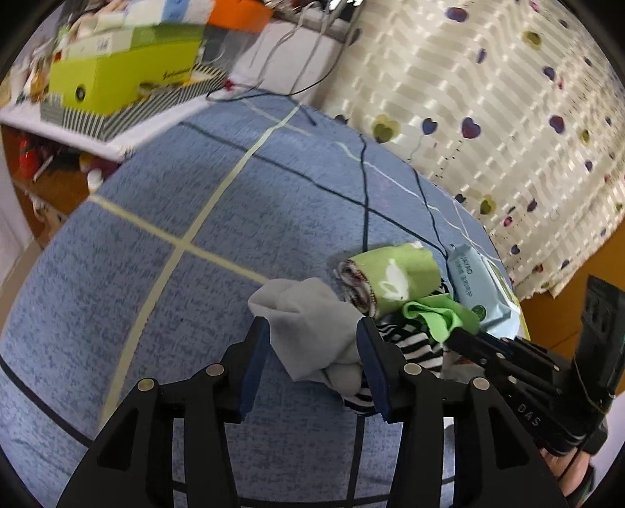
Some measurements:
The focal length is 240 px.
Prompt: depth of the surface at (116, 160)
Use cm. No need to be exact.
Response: 19

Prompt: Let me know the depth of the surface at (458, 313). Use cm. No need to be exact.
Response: 16

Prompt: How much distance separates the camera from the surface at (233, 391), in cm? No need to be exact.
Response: 7

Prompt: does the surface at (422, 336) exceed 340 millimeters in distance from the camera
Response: Nope

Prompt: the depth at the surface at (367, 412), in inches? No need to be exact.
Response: 5

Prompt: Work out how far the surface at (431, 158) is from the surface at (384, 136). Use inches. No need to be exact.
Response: 8

